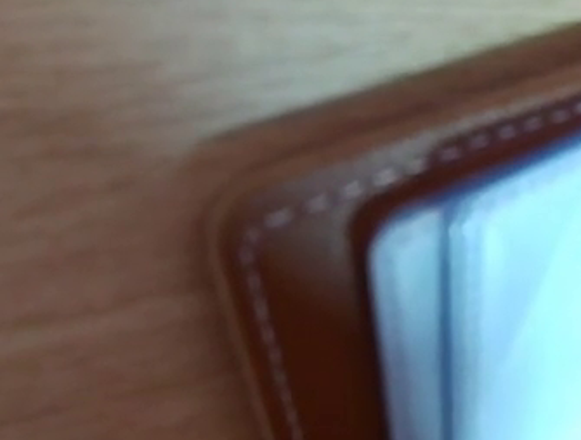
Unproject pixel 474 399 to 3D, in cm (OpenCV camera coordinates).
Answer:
(2.0, 2.0, 7.6)

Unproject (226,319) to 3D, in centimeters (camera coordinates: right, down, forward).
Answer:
(-0.6, 0.9, 6.4)

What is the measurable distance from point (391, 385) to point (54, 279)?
34 mm

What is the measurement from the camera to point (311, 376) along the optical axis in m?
0.07

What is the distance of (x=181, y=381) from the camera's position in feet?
0.22

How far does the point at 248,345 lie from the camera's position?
0.07m

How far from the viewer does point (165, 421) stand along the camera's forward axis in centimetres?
6.8

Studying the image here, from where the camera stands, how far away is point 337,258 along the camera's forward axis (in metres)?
0.06

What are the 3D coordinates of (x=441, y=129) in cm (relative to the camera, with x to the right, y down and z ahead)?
(1.3, -0.8, 6.0)

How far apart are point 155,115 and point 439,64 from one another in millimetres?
24

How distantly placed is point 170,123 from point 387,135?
0.02m

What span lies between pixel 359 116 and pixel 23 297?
0.03 m

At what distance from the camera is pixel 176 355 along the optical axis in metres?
0.06

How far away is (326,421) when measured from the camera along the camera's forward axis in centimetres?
7.2

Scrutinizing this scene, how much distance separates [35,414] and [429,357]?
1.49 inches

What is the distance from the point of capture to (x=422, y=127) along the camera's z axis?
2.38 inches

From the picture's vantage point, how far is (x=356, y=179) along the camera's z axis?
60 mm
